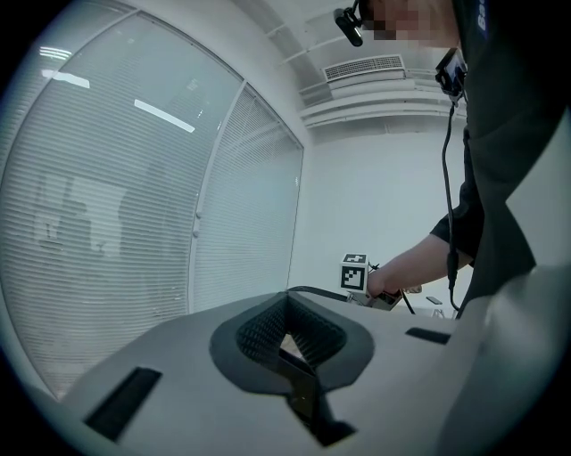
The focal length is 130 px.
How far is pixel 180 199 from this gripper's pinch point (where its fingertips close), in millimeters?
828

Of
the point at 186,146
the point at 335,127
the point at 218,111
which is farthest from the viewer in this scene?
the point at 335,127

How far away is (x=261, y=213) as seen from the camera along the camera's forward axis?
1194mm

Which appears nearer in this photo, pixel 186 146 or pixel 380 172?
pixel 186 146

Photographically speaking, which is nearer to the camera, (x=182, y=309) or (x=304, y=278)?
(x=182, y=309)

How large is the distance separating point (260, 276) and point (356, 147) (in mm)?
2076

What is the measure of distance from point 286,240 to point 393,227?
4.072 ft

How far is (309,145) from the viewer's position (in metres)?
1.901

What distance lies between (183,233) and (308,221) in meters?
1.430

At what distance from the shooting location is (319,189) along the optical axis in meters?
1.787

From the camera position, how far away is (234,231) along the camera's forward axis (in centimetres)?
95.7

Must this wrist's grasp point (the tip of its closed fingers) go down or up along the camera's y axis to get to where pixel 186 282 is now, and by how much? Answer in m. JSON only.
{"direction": "down", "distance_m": 0.282}

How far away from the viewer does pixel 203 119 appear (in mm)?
661

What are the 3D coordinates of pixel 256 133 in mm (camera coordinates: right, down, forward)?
(-271, -857, 1056)

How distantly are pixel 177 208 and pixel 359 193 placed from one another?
1788 mm

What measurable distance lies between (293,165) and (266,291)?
1513mm

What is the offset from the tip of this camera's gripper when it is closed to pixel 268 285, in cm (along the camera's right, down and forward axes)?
(-19.1, 55.3, 122.3)

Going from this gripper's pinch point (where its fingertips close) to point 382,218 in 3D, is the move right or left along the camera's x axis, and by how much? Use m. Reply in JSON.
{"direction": "right", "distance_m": 1.086}

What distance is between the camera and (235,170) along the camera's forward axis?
93.1cm

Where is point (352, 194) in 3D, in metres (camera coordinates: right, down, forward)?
(0.830, -0.415, 1.562)

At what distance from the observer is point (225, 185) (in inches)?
34.20

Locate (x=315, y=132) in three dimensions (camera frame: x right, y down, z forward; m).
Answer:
(0.495, -1.645, 2.005)

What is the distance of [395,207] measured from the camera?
129.1cm

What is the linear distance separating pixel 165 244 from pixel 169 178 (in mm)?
360

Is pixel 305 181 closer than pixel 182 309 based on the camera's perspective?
No

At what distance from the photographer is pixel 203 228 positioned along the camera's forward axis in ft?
2.507

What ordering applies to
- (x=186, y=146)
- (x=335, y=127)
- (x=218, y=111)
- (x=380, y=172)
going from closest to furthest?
(x=186, y=146), (x=218, y=111), (x=380, y=172), (x=335, y=127)
